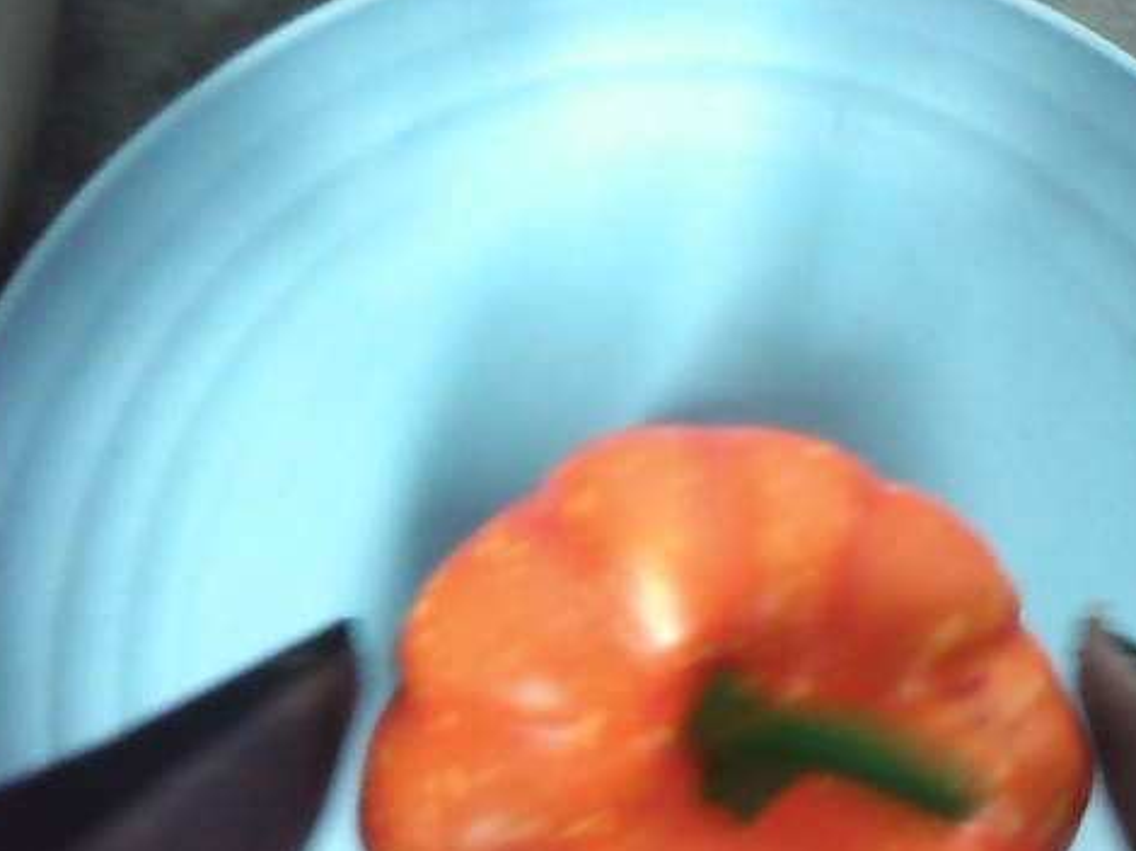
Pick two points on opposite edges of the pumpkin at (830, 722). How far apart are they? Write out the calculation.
True size ≈ 7.0 cm
Edges: (380, 722), (1079, 722)
Size in pixels = 1079 − 380 = 699 px
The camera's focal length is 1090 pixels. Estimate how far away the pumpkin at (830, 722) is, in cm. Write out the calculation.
Distance = focal length × true size / size in pixels = 1090 × 7.0 / 699 = 10.9 cm
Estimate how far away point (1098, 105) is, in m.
0.154
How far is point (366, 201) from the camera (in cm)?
15.7
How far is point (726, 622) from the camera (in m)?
0.105
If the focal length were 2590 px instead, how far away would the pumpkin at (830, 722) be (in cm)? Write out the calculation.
Distance = focal length × true size / size in pixels = 2590 × 7.0 / 699 = 25.9 cm
